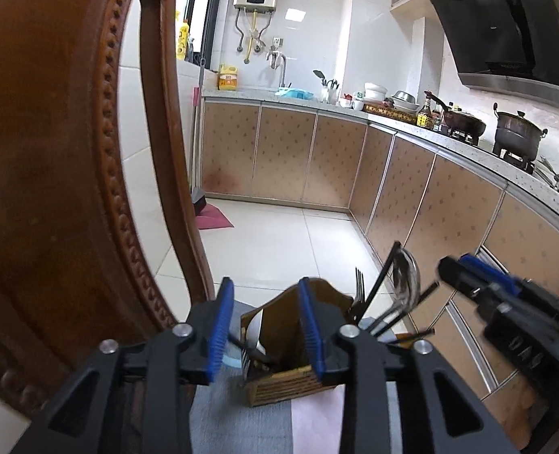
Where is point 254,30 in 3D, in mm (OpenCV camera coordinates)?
(-178, -1625, 1578)

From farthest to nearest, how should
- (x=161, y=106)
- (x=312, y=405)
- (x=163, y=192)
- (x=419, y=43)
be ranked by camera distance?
(x=419, y=43), (x=312, y=405), (x=163, y=192), (x=161, y=106)

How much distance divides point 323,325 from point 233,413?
0.31 metres

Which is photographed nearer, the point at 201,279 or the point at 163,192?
the point at 163,192

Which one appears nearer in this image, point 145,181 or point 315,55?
point 145,181

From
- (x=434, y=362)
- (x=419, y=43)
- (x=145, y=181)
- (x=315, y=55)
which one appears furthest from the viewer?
(x=315, y=55)

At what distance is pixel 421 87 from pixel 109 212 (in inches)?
78.93

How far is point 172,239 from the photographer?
28.1 centimetres

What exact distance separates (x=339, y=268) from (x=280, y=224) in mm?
508

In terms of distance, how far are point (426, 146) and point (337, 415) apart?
42.59 inches

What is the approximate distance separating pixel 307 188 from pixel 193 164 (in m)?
0.84

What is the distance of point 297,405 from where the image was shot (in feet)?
0.99

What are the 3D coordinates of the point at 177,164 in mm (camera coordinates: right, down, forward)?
(-108, -66, 243)

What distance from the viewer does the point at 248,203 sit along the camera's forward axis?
6.062 feet

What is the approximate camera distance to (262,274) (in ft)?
3.92

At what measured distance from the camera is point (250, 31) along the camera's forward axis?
1586 millimetres

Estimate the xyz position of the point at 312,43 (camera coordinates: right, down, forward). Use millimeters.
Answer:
(298, -1510, 1639)

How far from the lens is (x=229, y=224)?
154.1 centimetres

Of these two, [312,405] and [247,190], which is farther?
[247,190]

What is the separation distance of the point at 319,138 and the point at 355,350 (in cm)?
169.1

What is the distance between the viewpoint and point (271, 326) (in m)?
0.27

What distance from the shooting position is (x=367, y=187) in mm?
1571

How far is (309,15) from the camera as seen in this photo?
1502 millimetres
